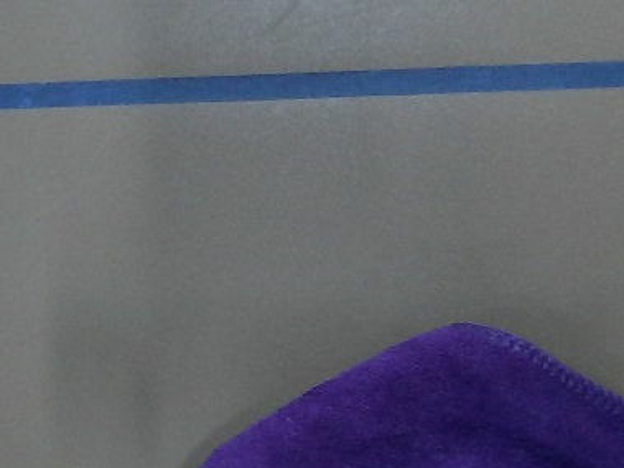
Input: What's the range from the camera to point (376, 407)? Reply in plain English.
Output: Approximately 25.1 cm.
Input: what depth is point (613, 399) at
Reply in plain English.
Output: About 25.6 cm.
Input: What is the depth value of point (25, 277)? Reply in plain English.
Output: It's about 27.3 cm away.
